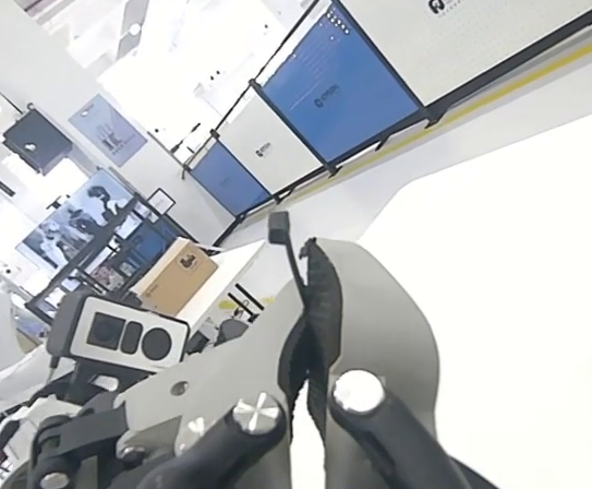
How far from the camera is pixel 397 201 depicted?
30.59 inches

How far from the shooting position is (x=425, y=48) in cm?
289.2

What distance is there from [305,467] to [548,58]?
270.9 cm

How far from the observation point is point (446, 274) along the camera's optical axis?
0.498 m

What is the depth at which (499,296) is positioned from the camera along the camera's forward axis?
401 mm

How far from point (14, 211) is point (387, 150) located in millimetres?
3808

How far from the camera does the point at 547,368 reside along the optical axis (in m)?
0.307

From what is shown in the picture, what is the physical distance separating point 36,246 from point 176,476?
15.847 ft

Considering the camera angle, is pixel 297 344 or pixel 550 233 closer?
pixel 297 344

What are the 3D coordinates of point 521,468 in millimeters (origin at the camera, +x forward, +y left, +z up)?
(267, -133, -130)

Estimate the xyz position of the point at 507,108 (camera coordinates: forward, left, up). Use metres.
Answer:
(2.460, -1.073, 0.658)

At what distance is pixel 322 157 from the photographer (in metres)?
4.198

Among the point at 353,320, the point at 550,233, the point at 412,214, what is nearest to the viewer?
the point at 353,320

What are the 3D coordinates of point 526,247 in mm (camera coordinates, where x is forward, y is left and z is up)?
(428, -208, -4)

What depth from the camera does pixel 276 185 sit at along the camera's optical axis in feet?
15.877

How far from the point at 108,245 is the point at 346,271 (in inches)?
147.99

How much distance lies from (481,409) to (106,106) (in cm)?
457.0

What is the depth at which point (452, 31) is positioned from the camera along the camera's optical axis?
8.877ft

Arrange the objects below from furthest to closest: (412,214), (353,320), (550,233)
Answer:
1. (412,214)
2. (550,233)
3. (353,320)

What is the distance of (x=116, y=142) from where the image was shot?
4411 millimetres

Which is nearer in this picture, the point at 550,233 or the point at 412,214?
the point at 550,233

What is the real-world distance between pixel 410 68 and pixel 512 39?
649mm
